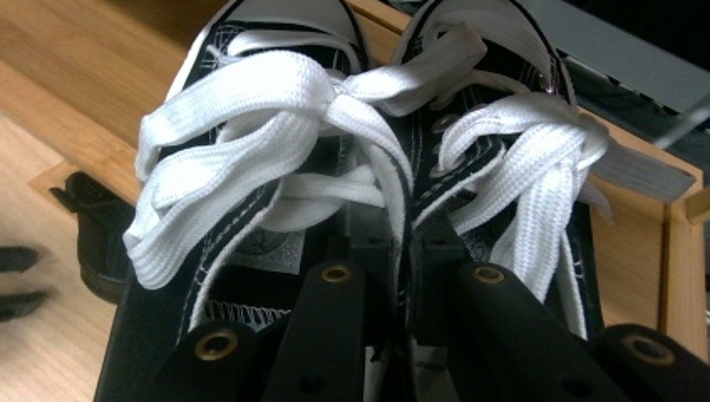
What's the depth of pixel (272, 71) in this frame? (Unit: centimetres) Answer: Its depth is about 7.9 cm.
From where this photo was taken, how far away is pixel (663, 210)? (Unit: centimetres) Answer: That's 22.0 cm.
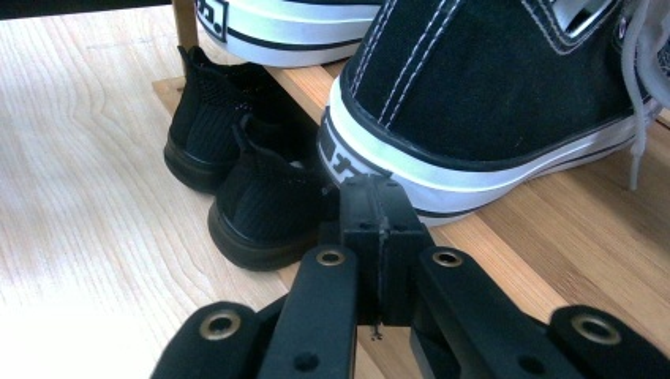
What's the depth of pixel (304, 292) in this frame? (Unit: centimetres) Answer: Its depth is about 6.3 cm.
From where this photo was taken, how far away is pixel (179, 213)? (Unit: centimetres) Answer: That's 31.3 cm.
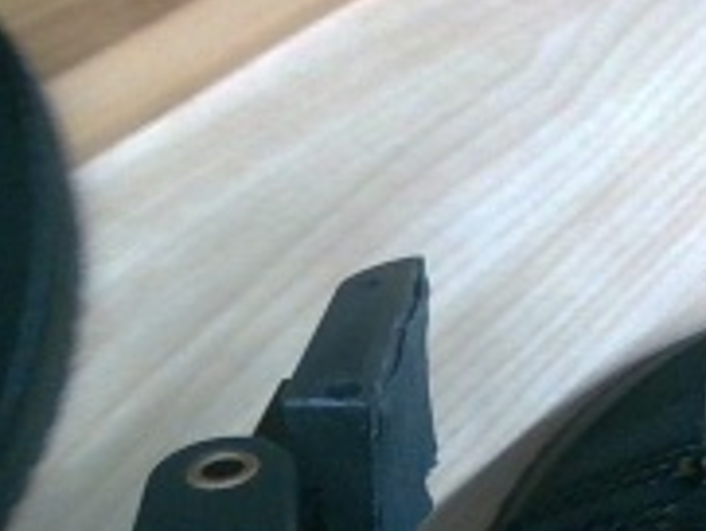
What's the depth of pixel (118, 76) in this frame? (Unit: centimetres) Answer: Its depth is about 25.0 cm.
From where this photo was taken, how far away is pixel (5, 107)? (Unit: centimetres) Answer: That's 19.6 cm.
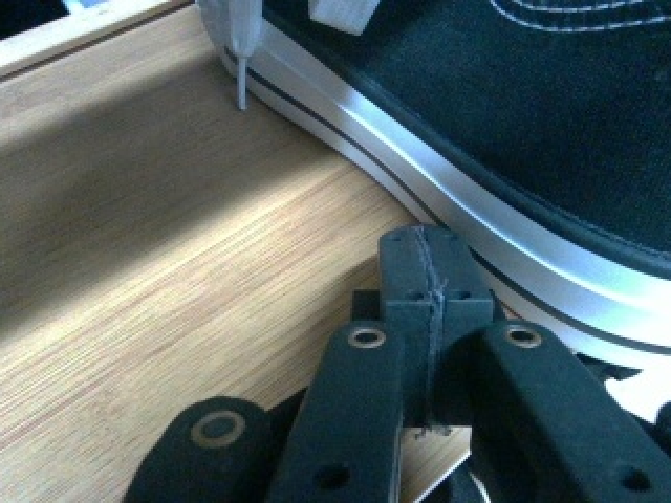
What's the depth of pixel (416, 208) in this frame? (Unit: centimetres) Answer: Its depth is about 12.4 cm.
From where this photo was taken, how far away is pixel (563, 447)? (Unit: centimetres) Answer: That's 4.8 cm.
